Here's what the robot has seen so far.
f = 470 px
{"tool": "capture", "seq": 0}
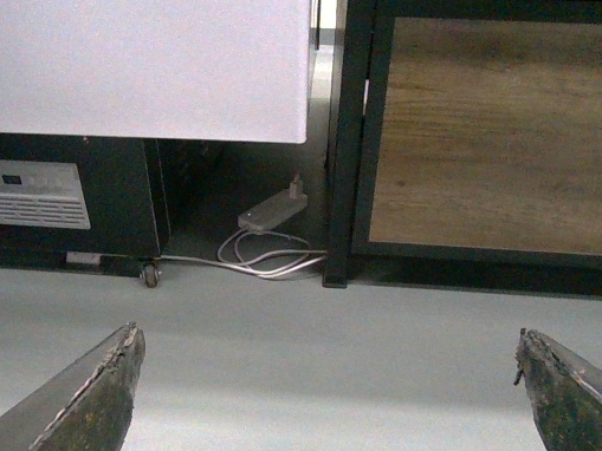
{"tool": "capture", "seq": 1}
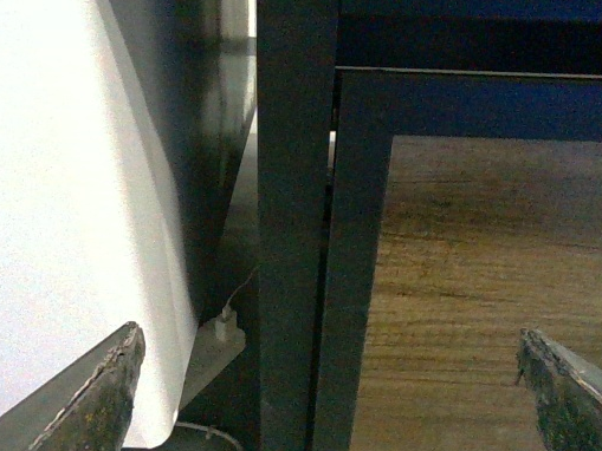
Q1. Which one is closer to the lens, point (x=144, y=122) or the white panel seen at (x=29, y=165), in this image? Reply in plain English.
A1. Comparing point (x=144, y=122) and the white panel seen at (x=29, y=165), the smaller distance from the camera belongs to the white panel seen at (x=29, y=165).

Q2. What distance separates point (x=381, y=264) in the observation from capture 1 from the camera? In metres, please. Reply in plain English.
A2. Point (x=381, y=264) in the observation from capture 1 sits 0.299 metres from the camera.

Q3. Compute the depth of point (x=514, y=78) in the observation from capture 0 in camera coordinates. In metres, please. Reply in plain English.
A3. In camera coordinates, point (x=514, y=78) in the observation from capture 0 has a depth of 0.781 metres.

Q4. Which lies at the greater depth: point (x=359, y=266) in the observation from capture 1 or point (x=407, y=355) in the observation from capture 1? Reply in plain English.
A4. Seen from the camera, of point (x=359, y=266) in the observation from capture 1 and point (x=407, y=355) in the observation from capture 1 the further one is point (x=407, y=355) in the observation from capture 1.

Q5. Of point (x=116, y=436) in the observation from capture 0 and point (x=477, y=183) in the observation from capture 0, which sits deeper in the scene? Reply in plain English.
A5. Between point (x=116, y=436) in the observation from capture 0 and point (x=477, y=183) in the observation from capture 0, the object deeper in the scene is point (x=477, y=183) in the observation from capture 0.

